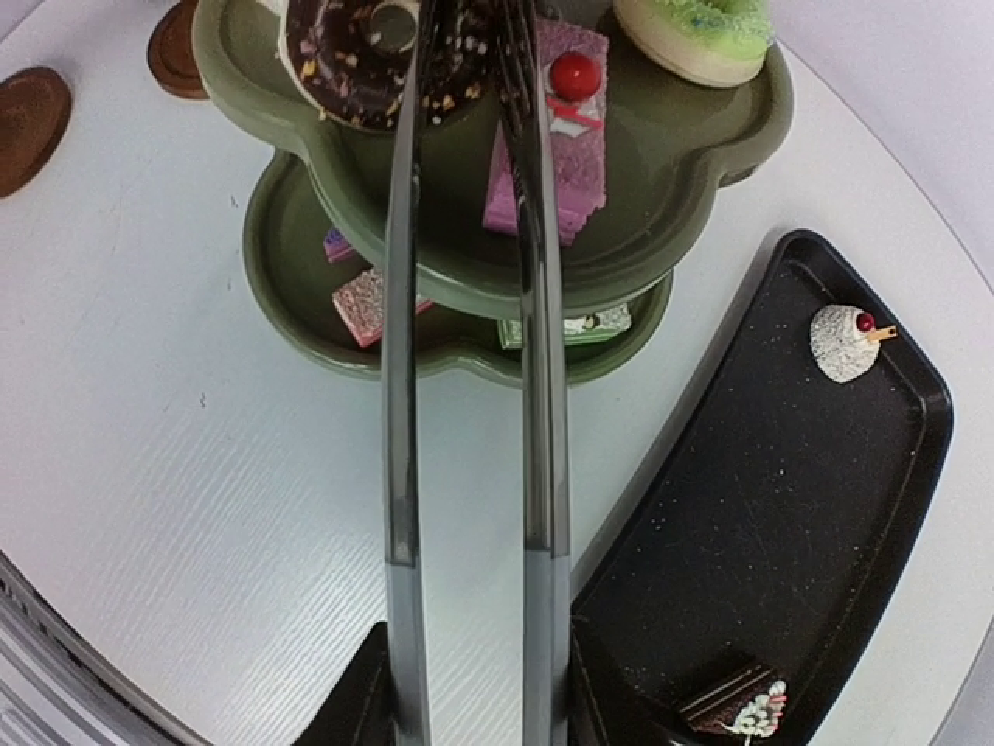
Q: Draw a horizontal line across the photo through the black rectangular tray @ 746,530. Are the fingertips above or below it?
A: below
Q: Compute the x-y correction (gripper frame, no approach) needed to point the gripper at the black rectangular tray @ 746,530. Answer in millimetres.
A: right 172 millimetres, down 141 millimetres
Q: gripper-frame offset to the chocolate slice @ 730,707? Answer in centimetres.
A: right 15.3 centimetres, down 21.4 centimetres, forward 8.2 centimetres
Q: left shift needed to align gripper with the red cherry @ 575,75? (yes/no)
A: no
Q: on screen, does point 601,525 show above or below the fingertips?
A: above
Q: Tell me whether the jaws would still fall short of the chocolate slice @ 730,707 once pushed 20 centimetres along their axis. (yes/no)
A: no
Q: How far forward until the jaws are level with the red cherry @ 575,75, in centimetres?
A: 8.4 centimetres
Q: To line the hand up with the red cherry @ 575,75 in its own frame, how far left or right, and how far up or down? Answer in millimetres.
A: right 25 millimetres, up 103 millimetres
